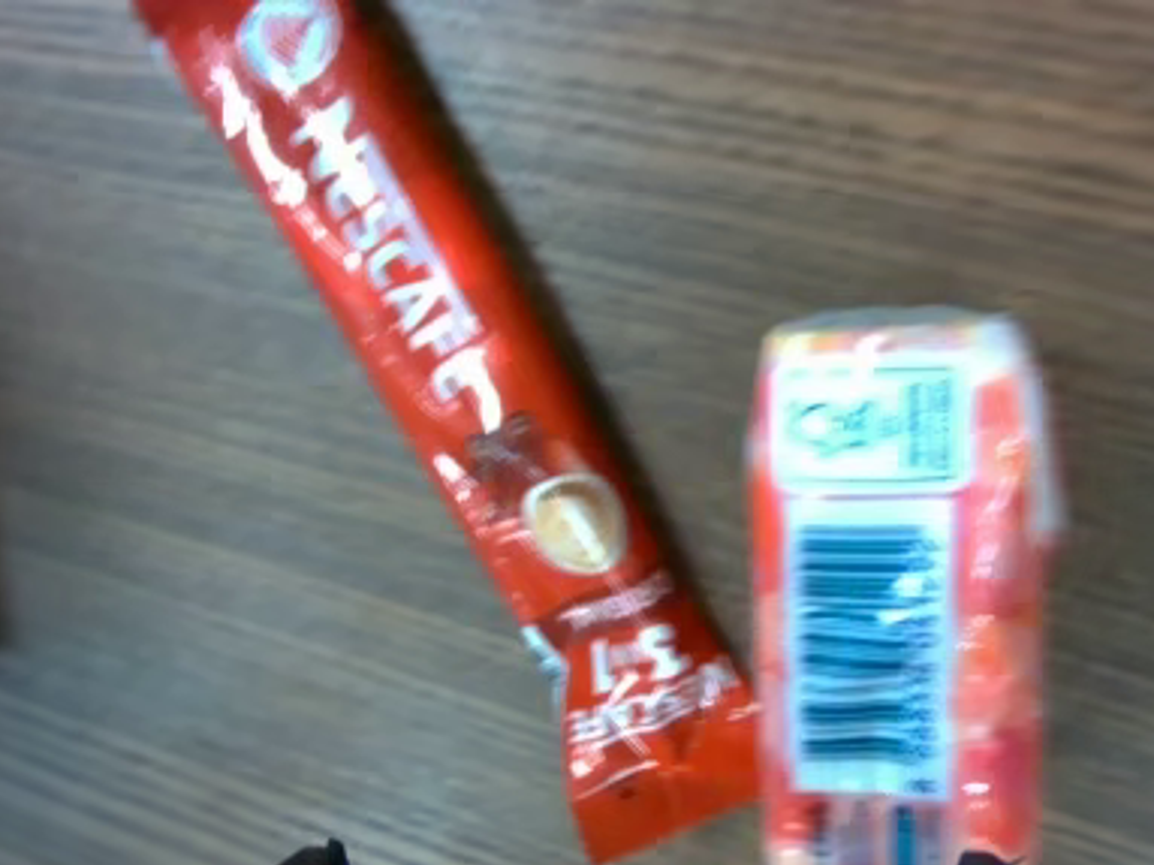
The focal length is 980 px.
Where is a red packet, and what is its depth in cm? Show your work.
Pixel: (290, 70)
Endpoints: (399, 424), (551, 343)
Span in pixels = √((551 − 399)² + (424 − 343)²) = 172 px
Real span ≈ 2.8 cm
Distance from the camera = focal length × real span / span in pixels = 980 × 2.8 / 172 = 16.0 cm
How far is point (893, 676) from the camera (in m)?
0.101
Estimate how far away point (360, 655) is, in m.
0.179
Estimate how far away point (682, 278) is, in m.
0.147
